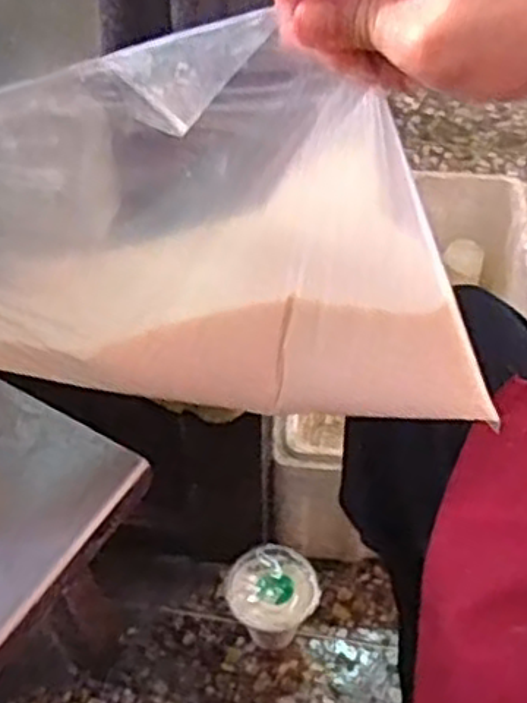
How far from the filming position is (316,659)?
3.122ft

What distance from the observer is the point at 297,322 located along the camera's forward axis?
42.2 centimetres

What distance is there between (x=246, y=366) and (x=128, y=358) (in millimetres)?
59

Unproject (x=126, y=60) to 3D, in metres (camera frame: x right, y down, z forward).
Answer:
(-0.047, -0.100, 0.325)

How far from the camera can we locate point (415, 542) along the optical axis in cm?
60.4

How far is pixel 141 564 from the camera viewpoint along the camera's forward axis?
102.7cm

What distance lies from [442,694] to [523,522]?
11.2 centimetres

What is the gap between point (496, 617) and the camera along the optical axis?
1.672 ft

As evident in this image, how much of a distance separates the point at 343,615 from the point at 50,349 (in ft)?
2.204

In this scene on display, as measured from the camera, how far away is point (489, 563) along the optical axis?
0.517m

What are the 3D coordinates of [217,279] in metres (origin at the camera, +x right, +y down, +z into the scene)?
(-0.021, -0.032, 0.420)

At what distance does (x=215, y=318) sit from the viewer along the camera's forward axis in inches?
16.20

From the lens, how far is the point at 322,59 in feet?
1.201

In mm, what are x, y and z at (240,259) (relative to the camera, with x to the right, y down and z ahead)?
(-10, -41, 428)

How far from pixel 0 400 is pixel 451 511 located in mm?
266

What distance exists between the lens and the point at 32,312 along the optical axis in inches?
15.14
